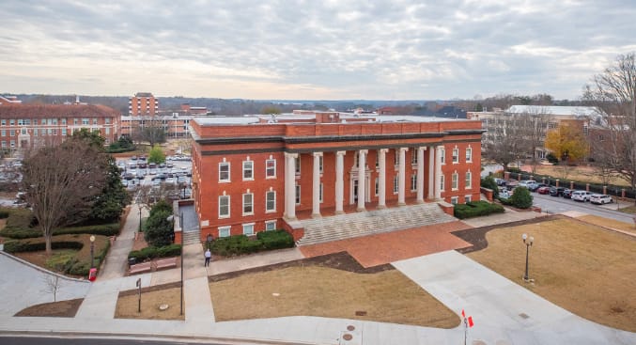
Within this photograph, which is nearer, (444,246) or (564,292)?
(564,292)

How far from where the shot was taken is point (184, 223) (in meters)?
38.0

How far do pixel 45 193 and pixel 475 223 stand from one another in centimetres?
3747

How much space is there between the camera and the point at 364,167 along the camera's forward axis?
126 feet

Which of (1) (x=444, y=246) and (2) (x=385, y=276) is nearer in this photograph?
(2) (x=385, y=276)

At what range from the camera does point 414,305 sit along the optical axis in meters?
23.4

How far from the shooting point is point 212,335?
794 inches

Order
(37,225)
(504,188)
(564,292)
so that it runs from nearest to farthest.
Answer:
(564,292), (37,225), (504,188)

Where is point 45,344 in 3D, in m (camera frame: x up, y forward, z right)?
(-8.09, 19.25, -12.82)

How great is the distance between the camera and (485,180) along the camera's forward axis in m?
50.9

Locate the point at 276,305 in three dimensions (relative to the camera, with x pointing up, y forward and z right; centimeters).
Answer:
(-763, 2339, -236)

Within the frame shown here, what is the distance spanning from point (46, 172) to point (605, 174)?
68.8 metres

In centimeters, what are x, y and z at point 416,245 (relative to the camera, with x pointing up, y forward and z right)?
(-604, 3372, 813)

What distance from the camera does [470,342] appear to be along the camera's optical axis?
63.6 feet

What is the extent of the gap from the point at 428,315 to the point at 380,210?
58.7 ft

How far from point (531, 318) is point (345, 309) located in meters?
9.93

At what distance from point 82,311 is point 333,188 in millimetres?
23529

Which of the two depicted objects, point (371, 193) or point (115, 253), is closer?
point (115, 253)

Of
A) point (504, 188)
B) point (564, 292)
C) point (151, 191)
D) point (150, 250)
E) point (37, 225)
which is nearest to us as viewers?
point (564, 292)

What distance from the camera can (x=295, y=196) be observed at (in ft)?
123

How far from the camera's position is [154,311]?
22.6 meters

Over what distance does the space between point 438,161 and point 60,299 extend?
34.6 m

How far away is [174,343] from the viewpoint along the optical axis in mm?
19547
